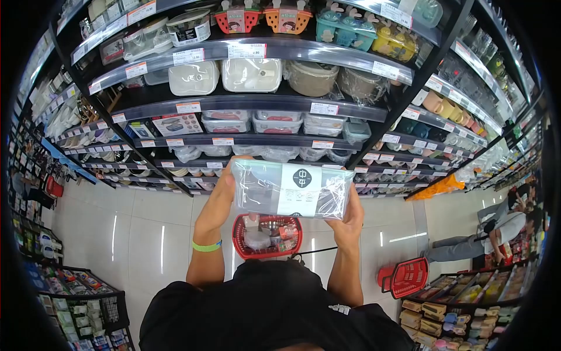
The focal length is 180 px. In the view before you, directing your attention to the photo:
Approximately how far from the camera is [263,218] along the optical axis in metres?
1.286

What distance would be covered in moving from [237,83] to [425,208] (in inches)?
91.06

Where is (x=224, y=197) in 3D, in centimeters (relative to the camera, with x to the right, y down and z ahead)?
(-8.7, 4.0, 25.7)

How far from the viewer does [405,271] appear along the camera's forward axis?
51.90 inches

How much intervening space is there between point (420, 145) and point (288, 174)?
87.6 cm

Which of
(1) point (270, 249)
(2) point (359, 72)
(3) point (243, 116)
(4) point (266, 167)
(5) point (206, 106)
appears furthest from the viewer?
(1) point (270, 249)

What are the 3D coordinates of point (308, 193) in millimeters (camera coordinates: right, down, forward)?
(33, 29, 223)

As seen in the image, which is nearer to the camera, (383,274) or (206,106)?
(206,106)

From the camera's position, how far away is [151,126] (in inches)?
25.40

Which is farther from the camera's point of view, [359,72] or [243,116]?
[243,116]

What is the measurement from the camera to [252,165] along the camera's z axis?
22.1cm

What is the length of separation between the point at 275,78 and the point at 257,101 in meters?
0.098

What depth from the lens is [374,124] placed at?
69.7cm

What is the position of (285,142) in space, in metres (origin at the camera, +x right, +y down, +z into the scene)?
(0.015, -0.129, 0.824)

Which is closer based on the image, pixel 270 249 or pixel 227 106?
pixel 227 106

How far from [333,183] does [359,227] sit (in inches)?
5.31

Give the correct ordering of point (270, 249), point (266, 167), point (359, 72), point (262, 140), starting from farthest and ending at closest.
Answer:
1. point (270, 249)
2. point (262, 140)
3. point (359, 72)
4. point (266, 167)

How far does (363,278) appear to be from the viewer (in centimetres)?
133.4

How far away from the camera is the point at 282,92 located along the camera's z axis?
545 millimetres

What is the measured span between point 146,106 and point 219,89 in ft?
1.092

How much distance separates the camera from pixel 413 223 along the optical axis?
1.618 metres

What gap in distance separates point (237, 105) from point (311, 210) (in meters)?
0.471

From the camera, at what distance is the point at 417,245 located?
4.909ft
